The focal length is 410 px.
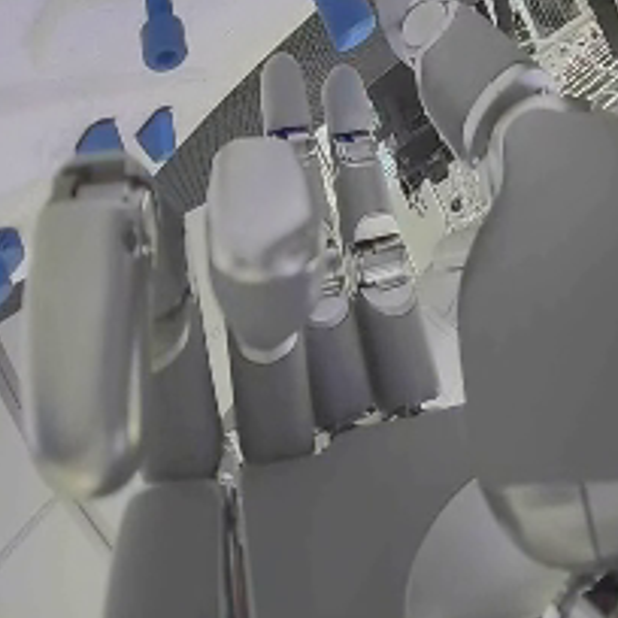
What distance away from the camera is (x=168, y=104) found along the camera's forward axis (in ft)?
0.681

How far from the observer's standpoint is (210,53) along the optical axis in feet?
0.610

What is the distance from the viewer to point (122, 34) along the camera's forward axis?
12.8 centimetres

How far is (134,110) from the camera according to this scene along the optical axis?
18.7 cm

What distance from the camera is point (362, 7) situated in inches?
4.30
